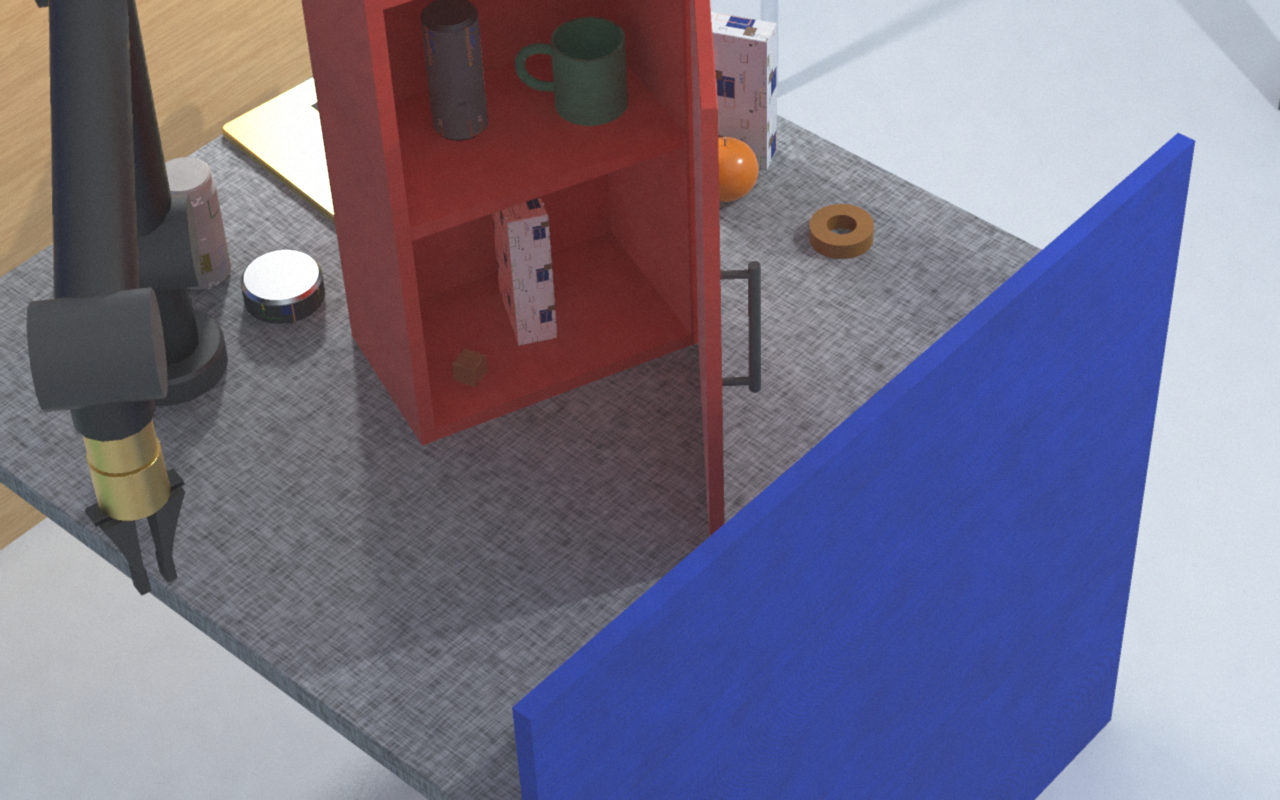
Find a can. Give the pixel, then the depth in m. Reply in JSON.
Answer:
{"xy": [283, 287], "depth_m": 2.702}

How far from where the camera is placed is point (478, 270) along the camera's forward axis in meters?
2.723

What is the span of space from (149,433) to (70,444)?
1.453 ft

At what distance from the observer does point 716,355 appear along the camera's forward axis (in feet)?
7.461

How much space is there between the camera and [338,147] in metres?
2.470

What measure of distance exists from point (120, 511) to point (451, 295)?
0.592 meters

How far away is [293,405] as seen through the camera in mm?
2626

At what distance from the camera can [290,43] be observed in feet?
11.152

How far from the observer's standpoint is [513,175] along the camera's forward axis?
8.013ft

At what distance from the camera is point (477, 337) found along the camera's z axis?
2666 mm

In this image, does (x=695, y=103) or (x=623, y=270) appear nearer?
(x=695, y=103)

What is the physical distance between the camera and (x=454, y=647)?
2.391 metres

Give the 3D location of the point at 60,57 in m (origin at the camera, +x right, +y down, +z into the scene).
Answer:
(-0.503, -0.297, 2.269)

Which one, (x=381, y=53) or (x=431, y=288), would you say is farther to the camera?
(x=431, y=288)

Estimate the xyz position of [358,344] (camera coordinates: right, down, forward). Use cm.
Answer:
(-28.9, -5.7, 268.4)

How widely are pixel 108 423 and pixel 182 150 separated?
1.251 m

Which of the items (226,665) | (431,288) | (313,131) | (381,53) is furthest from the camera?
(226,665)

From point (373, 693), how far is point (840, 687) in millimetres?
450
